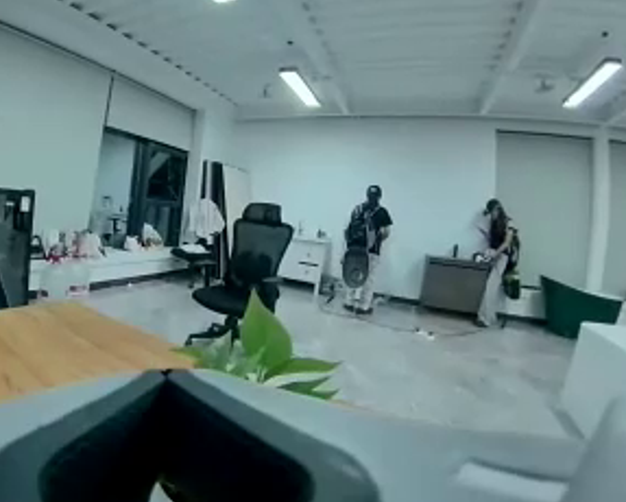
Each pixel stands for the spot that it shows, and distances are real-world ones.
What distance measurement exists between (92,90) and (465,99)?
492.7cm

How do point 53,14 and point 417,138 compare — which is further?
point 417,138

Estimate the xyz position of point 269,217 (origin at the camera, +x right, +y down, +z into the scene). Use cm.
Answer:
(-33.7, -26.9, 266.2)

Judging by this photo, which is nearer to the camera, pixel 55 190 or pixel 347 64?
pixel 55 190

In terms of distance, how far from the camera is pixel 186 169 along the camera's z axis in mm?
4720

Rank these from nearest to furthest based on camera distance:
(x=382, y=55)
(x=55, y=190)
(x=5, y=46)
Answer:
(x=5, y=46), (x=55, y=190), (x=382, y=55)

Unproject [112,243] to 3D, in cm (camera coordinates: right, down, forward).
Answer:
(-256.5, -6.1, 374.5)

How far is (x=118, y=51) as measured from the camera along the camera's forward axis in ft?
9.153

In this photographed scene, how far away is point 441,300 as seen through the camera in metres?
4.881

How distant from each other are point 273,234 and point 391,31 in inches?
90.68

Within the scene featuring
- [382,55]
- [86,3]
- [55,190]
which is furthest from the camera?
[382,55]

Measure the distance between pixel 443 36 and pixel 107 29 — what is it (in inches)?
135.27

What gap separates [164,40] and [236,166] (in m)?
2.530

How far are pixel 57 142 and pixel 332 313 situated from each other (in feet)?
12.099

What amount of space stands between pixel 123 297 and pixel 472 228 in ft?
15.424

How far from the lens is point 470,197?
491.7 centimetres

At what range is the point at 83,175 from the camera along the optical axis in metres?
2.933

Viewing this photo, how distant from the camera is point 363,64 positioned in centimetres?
378.2

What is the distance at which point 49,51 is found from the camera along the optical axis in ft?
6.954

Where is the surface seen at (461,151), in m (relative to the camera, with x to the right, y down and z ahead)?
(2.187, -1.344, 4.883)

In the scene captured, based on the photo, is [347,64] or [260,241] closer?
[260,241]

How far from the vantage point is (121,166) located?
3.629 metres

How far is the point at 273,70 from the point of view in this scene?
156.79 inches
